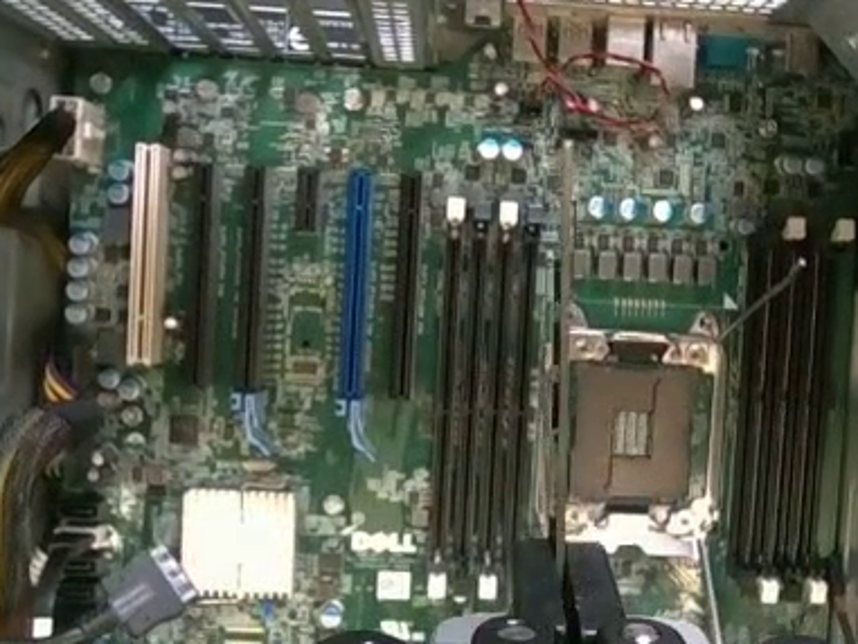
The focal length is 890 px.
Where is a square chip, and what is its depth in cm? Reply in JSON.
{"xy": [631, 410], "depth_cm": 37.2}
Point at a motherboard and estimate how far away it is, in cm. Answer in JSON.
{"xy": [395, 323], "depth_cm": 36.1}
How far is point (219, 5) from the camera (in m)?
0.290
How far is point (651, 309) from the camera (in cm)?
36.8
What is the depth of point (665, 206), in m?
0.361
